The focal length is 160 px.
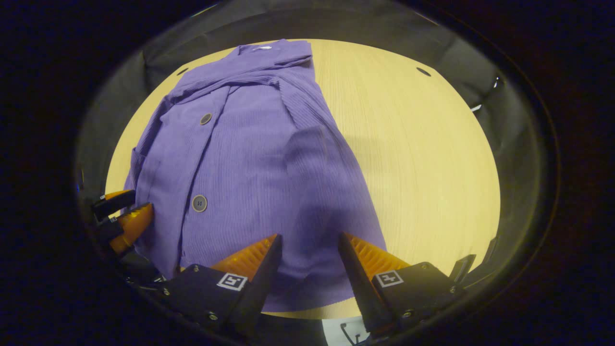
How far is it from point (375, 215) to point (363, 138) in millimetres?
100

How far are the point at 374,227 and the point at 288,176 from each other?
0.101m

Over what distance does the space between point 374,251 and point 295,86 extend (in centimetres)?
22.3

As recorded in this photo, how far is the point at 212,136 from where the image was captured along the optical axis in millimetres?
164

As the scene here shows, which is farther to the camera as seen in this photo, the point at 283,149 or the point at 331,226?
the point at 283,149

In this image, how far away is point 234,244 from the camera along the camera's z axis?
0.121 m

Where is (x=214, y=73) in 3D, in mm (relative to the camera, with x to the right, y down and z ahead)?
(-177, -220, 185)

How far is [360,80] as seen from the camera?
0.216 m

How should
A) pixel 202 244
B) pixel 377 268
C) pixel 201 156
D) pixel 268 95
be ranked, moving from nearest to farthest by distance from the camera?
pixel 377 268
pixel 202 244
pixel 201 156
pixel 268 95

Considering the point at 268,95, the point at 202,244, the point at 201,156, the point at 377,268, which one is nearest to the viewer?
the point at 377,268

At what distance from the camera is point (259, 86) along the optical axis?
19.2 cm

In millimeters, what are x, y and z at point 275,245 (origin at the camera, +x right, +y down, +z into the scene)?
(-27, 65, 116)

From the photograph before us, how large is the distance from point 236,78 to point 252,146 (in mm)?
157

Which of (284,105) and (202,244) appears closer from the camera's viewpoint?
(202,244)

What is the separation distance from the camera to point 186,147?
159 millimetres

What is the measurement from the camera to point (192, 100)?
0.191m

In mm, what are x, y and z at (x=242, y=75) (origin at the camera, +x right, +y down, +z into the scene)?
(-107, -189, 184)

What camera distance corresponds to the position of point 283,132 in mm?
163

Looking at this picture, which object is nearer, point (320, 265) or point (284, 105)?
point (320, 265)

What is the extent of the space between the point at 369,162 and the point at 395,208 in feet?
0.212

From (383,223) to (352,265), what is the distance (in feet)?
0.220

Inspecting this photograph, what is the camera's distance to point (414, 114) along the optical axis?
19.0cm

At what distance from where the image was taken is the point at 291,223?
0.437 ft
